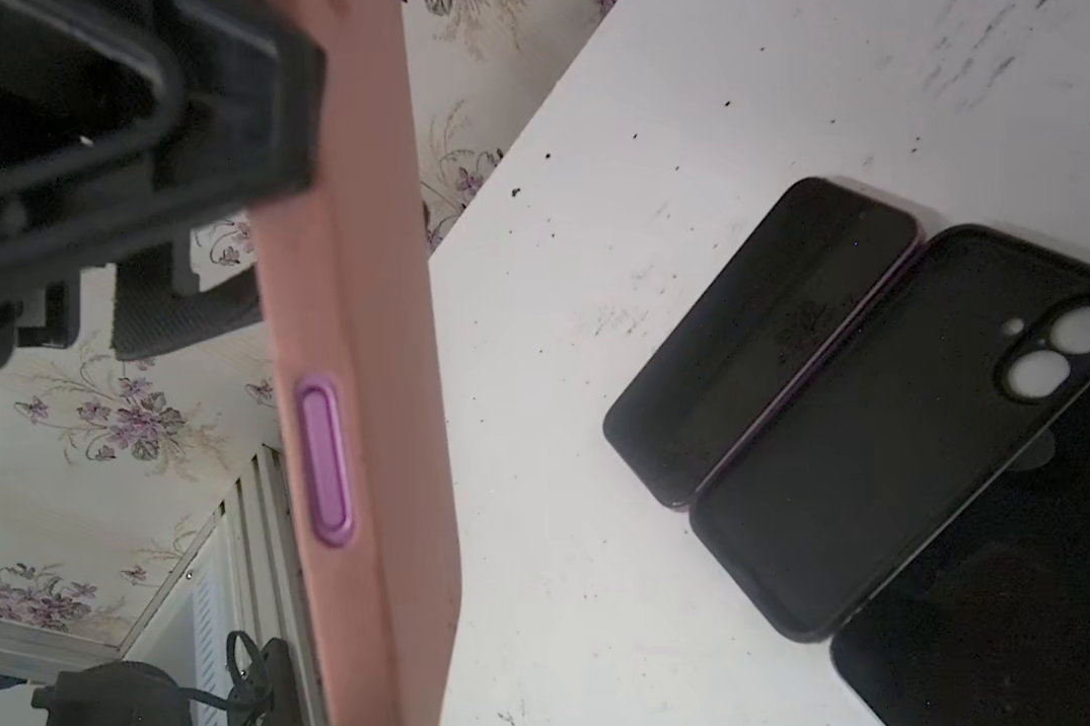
Edge to edge, the black phone case @ (x=901, y=426) spans 6.9 centimetres.
Seen from the camera, the pink case @ (x=341, y=240) lies at a depth of 8.6 centimetres.
Of the bare phone @ (x=827, y=248) and the black phone case @ (x=901, y=426), the one sitting further away is the bare phone.
